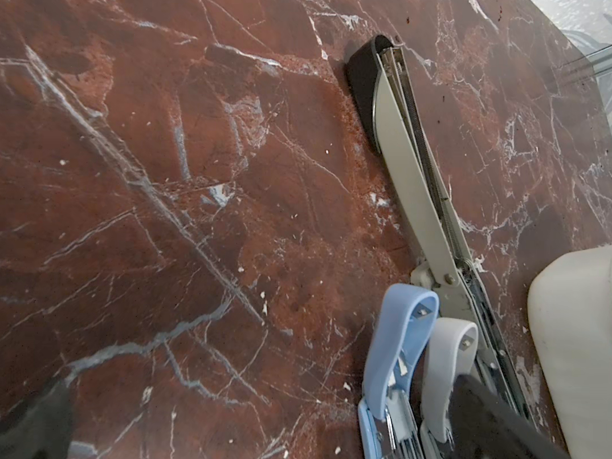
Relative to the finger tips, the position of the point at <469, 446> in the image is lower.
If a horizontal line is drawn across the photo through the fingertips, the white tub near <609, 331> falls above it.
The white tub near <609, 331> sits 29cm from the gripper's fingertips.
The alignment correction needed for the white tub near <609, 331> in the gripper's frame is 24cm right and 11cm down.
